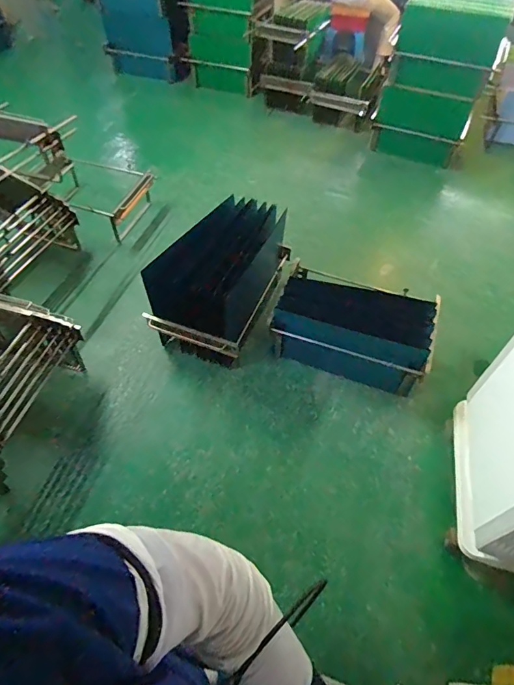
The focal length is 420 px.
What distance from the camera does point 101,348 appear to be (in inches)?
79.01

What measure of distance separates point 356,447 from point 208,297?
881 millimetres

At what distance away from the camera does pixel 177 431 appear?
68.74 inches

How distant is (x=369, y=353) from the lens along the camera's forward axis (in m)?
1.811

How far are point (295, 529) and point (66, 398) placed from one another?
105.6cm

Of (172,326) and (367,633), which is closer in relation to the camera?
(367,633)

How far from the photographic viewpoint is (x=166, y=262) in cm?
175.7

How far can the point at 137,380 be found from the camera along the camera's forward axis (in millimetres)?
1860

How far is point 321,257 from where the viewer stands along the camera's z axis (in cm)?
241.4

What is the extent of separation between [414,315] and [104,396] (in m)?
1.338

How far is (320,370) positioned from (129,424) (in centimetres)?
85.0

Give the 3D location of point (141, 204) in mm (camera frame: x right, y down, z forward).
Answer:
(-724, -867, 2651)

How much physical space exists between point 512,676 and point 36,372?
5.841 ft

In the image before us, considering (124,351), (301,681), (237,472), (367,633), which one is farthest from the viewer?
(124,351)

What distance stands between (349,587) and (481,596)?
44.1cm

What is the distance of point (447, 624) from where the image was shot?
135.5cm

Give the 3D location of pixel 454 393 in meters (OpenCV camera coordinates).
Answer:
(0.920, 0.238, 1.969)

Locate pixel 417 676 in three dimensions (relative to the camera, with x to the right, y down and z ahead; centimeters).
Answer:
(47.7, 99.3, 125.7)

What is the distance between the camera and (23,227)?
193.2 centimetres

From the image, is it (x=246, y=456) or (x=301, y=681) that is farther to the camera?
(x=246, y=456)

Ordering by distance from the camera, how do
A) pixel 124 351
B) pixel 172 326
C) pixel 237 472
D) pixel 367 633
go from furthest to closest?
pixel 124 351
pixel 172 326
pixel 237 472
pixel 367 633

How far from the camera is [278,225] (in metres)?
1.896
